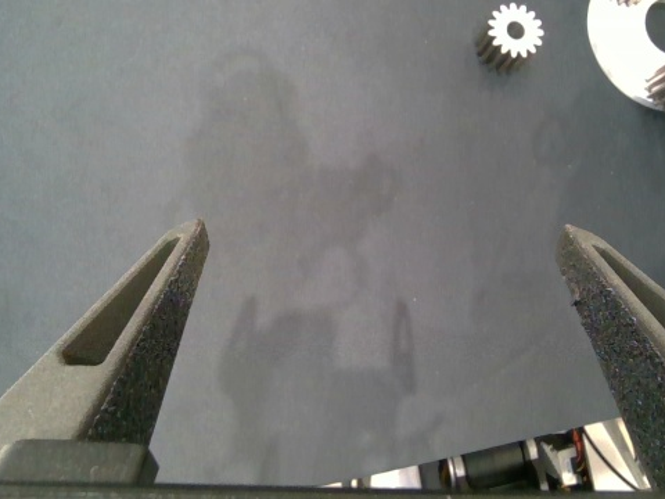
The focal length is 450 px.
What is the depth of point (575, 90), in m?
0.36
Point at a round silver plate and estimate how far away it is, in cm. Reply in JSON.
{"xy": [629, 56], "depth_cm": 36.5}
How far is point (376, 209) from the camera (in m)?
0.33
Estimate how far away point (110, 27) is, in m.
0.32
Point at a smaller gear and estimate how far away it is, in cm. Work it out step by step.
Pixel: (506, 43)
Endpoints: (488, 24), (532, 53)
Size in the image = sqrt((532 - 488)**2 + (53 - 24)**2) = 53 px
True size ~ 3.9 cm
Distance from the camera = focal length * true size / size in the image = 450 * 3.9 / 53 = 33.1 cm
